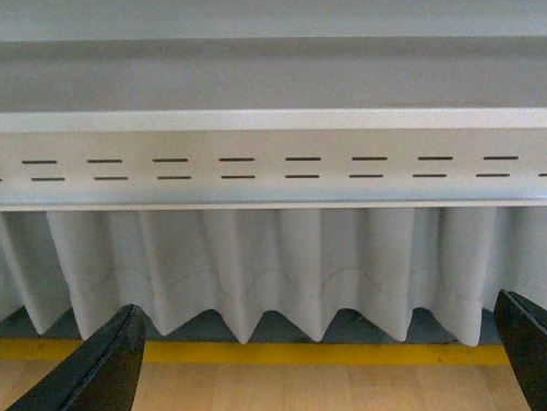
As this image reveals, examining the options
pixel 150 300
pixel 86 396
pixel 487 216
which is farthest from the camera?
pixel 150 300

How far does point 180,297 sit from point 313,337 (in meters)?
0.245

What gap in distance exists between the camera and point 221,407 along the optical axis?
70.4 centimetres

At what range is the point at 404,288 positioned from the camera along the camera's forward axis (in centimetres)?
72.3

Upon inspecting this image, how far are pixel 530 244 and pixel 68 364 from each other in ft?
2.451

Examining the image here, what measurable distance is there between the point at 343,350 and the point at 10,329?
2.089ft

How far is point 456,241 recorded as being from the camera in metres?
0.693

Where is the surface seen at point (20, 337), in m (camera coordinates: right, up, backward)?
(-0.486, -0.253, -0.817)

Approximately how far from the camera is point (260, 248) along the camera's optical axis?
73.6 centimetres

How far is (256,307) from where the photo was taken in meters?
0.754

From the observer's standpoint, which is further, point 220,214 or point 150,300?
point 150,300

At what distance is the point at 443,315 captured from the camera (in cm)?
74.2

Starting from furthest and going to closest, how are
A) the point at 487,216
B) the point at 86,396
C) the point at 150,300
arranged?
the point at 150,300 → the point at 487,216 → the point at 86,396

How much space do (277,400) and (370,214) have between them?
34.2cm

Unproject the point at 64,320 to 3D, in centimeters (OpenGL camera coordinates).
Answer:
(-40.0, -22.1, -82.0)

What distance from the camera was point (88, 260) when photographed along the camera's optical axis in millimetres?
706

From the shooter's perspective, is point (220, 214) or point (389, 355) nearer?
point (220, 214)

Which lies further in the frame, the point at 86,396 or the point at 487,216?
the point at 487,216

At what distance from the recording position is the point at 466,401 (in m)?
0.711

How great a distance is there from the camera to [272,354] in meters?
0.793

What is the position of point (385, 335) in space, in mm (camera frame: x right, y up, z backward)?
(211, -243, -816)

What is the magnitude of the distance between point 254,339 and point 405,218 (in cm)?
35.8
